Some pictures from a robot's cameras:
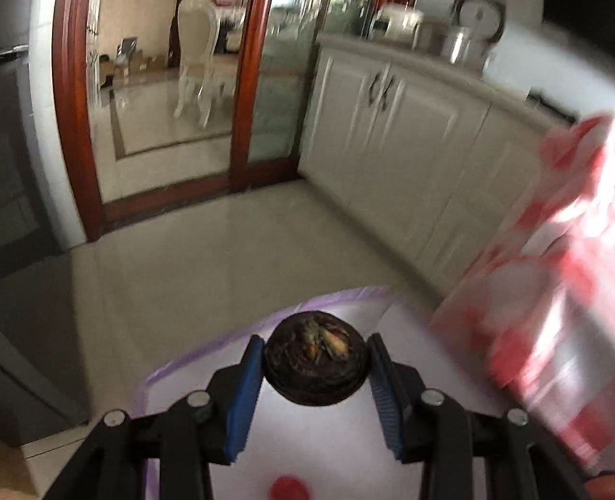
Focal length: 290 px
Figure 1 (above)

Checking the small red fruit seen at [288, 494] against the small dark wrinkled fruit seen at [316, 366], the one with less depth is the small dark wrinkled fruit.
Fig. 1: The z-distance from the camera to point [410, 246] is 99.6 centimetres.
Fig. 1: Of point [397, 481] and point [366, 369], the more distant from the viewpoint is point [397, 481].
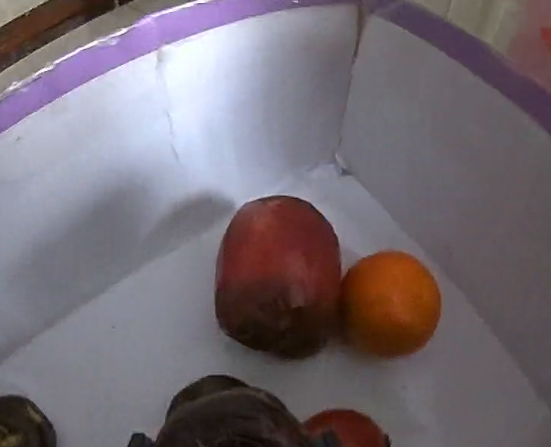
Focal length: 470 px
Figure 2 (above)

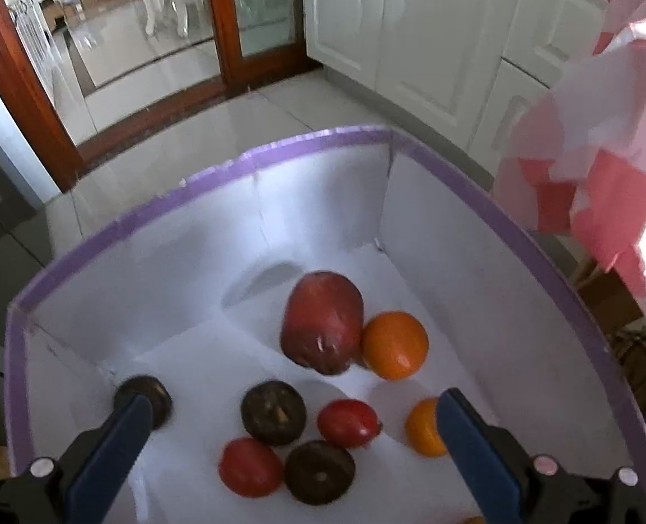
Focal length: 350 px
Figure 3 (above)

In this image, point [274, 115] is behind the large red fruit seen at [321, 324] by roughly 90.6 centimetres.
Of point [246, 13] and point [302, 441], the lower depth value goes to point [302, 441].
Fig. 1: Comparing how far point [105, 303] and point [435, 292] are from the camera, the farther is point [435, 292].
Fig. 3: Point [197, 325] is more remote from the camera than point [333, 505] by 6.6 centimetres.
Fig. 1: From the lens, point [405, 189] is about 94.4 centimetres away.
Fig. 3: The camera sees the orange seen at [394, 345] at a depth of 21.3 centimetres.
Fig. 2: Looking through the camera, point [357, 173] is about 26.2 centimetres away.
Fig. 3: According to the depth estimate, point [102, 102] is 126.1 centimetres from the camera.
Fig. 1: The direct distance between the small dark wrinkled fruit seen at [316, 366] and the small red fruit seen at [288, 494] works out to 18.5 centimetres.
